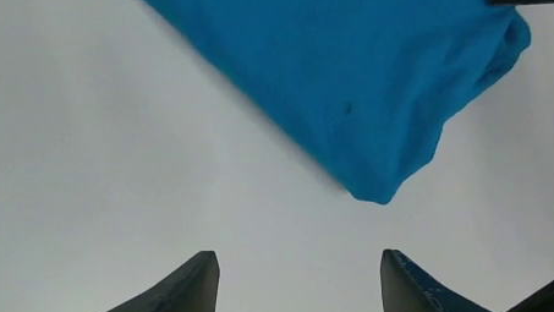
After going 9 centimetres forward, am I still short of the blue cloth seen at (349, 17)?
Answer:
Yes
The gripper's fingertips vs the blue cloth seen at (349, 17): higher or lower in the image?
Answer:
Lower
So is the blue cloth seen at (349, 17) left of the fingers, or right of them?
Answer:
right
